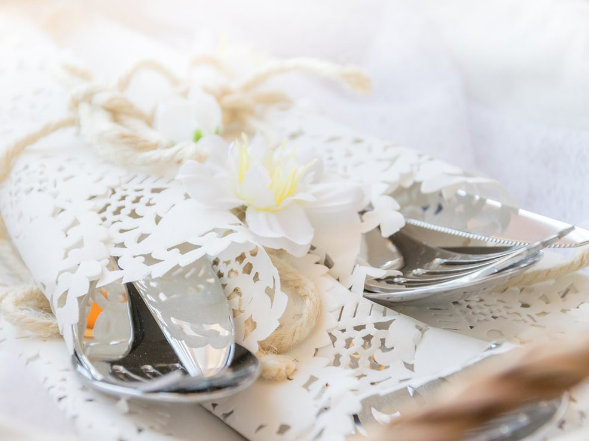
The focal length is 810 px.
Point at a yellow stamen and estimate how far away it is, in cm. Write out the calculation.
Pixel: (243, 157)
Endpoints: (242, 182), (244, 133)
Apparent size = √((244 − 242)² + (182 − 133)²) = 49 px
Real size ≈ 1.3 cm
Distance from the camera = focal length × real size ÷ apparent size = 810 × 1.3 ÷ 49 = 21.5 cm
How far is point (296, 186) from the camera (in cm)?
21.2
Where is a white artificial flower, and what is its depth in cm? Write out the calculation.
Pixel: (282, 198)
Endpoints: (187, 162), (361, 234)
Apparent size = √((361 − 187)² + (234 − 162)²) = 188 px
Real size ≈ 4.9 cm
Distance from the camera = focal length × real size ÷ apparent size = 810 × 4.9 ÷ 188 = 21.1 cm
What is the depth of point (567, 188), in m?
0.244
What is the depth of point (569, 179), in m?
0.247
